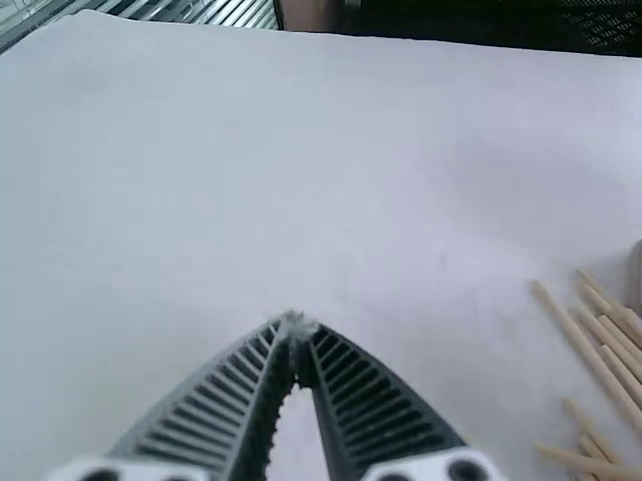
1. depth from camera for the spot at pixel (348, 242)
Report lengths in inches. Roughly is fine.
10 inches
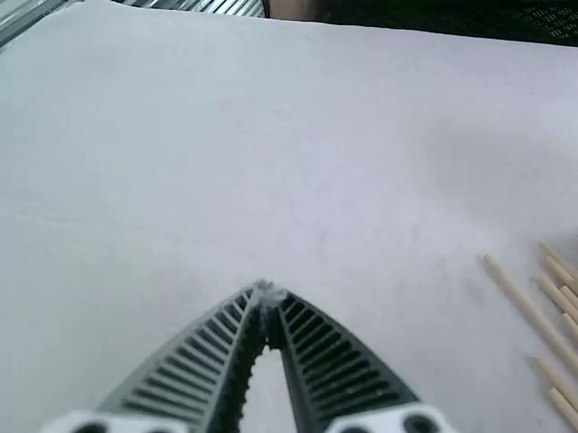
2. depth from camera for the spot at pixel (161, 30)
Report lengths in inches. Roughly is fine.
15 inches
